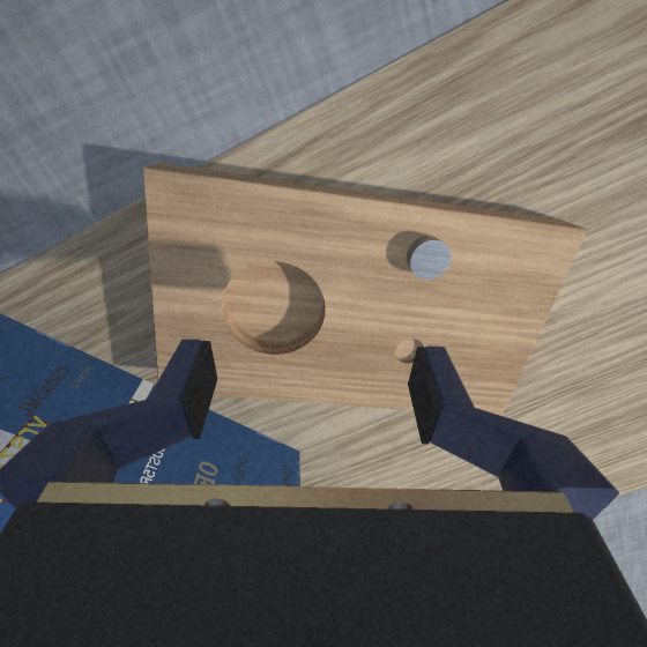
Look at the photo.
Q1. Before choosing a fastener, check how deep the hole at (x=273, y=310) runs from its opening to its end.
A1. 0.4 inches

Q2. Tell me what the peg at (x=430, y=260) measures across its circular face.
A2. 0.6 inches

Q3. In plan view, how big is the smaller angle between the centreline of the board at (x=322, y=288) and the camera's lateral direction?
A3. 8 degrees

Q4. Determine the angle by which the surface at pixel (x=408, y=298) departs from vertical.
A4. 90 degrees

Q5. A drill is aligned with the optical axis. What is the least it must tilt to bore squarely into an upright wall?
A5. 62 degrees

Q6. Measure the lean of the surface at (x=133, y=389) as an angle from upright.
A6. 0 degrees

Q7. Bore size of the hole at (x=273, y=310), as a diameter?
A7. 1.7 inches

